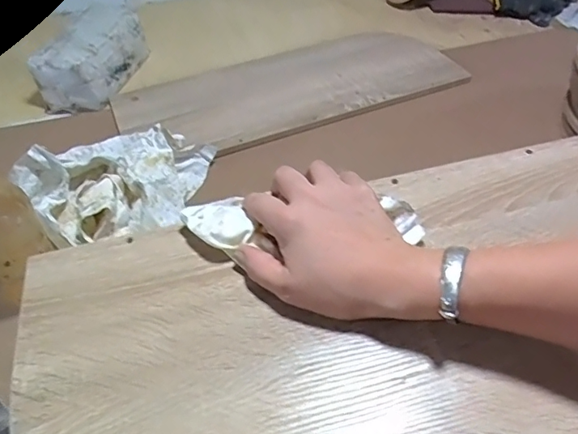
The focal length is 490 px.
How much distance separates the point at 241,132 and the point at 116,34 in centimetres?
32.1

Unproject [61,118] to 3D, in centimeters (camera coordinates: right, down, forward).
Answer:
(-40.0, -17.3, 86.5)

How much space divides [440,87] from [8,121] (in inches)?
29.70

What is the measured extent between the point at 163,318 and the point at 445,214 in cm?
22.9

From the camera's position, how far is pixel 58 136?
837 millimetres

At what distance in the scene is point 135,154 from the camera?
0.65 m

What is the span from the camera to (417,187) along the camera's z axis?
411 millimetres

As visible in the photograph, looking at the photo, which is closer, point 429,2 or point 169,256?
point 169,256

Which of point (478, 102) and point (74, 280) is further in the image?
point (478, 102)

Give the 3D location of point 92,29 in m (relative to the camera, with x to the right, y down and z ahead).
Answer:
(-0.344, -0.329, 0.860)

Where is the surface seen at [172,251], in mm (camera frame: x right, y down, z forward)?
(-90, 26, 378)

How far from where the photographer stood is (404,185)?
41.3 cm

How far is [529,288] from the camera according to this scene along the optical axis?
10.61 inches

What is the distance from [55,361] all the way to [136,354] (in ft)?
0.17

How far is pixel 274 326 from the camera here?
32.8cm

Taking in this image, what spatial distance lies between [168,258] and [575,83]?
641 millimetres

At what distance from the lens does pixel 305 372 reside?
0.30 meters

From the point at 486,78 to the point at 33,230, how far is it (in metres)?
0.76

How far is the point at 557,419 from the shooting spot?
27.9cm

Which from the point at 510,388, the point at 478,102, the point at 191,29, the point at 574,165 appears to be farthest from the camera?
the point at 191,29

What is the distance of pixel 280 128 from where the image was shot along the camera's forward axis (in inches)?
31.30

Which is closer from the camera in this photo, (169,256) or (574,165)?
(169,256)

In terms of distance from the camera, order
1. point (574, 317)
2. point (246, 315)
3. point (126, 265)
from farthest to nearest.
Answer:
point (126, 265), point (246, 315), point (574, 317)
